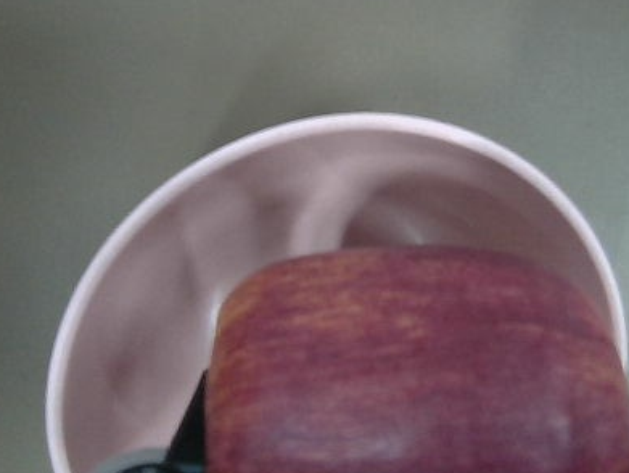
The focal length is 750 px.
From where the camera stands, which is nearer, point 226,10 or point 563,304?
point 563,304

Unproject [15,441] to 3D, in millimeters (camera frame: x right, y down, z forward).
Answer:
(-80, 55, 207)

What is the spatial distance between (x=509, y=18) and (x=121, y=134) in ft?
0.339

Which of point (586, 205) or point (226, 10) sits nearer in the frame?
point (226, 10)

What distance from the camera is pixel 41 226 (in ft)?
0.627

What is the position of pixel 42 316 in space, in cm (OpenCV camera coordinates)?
(-7.0, 2.0, 19.8)

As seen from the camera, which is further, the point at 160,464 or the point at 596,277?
the point at 596,277

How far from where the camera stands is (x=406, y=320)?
116 mm

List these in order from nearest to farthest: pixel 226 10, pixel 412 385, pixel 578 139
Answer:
pixel 412 385, pixel 226 10, pixel 578 139

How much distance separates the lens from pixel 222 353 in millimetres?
126

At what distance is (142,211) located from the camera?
0.161m

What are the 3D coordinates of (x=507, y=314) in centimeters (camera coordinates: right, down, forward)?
(3.0, 1.2, 11.6)

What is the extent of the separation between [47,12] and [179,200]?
55 millimetres

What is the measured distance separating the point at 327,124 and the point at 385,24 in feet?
0.124

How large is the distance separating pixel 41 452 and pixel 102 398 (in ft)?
0.171

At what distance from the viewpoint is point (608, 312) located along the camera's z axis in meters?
0.196

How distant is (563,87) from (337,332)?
119mm

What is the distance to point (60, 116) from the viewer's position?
0.184 meters

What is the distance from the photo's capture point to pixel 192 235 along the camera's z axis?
0.180 meters

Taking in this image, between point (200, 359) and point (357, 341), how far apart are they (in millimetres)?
94

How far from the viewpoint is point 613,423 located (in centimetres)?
11.2

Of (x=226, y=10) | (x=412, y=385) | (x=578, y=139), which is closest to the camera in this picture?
(x=412, y=385)

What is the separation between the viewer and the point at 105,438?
17.3 cm
